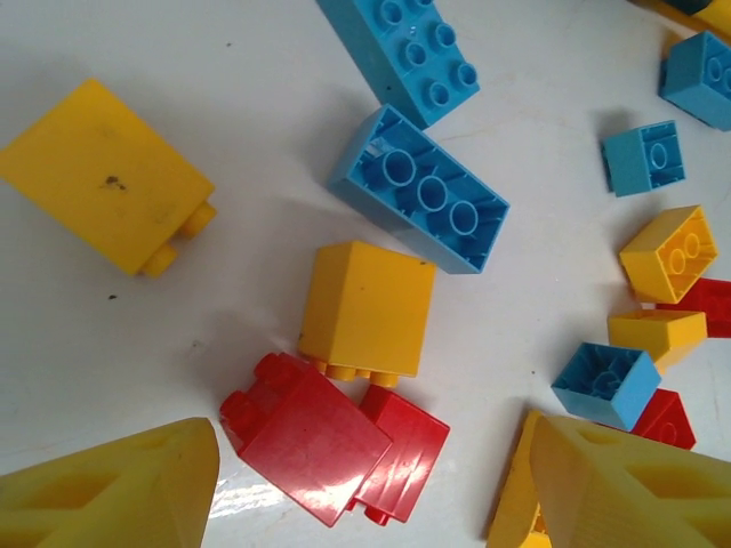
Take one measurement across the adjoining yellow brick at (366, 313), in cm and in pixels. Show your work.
True size ≈ 4.3 cm
Endpoints: (305, 302), (426, 324)
Apparent size = √((426 - 305)² + (324 - 302)²) = 123 px
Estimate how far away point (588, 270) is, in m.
0.23
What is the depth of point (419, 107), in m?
0.16
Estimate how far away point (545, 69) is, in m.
0.22
